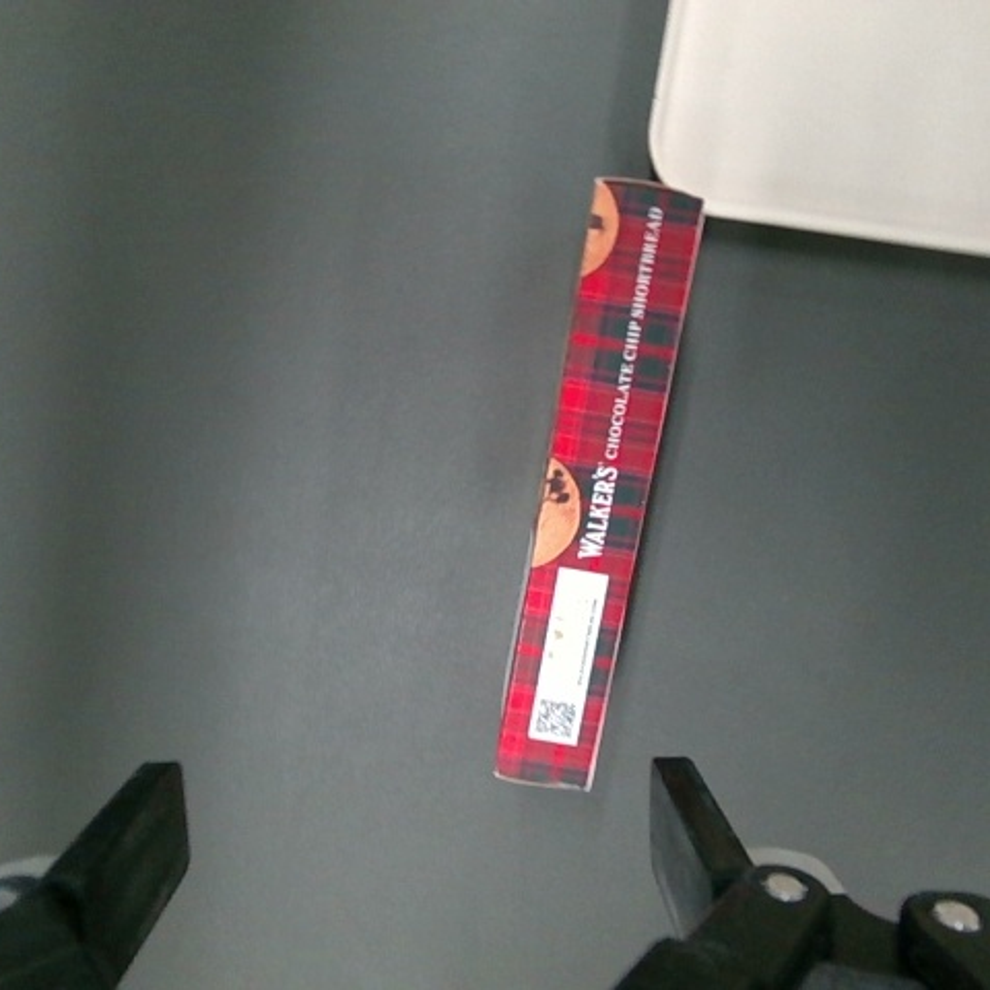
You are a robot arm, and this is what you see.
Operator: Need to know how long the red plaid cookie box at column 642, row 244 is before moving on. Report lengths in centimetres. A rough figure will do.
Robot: 24 cm.
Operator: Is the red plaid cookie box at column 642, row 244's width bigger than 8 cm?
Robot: No.
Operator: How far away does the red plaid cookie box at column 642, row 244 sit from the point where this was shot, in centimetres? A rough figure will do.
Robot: 29 cm.
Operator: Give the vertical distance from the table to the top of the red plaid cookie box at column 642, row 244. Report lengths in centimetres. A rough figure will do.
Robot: 8 cm.
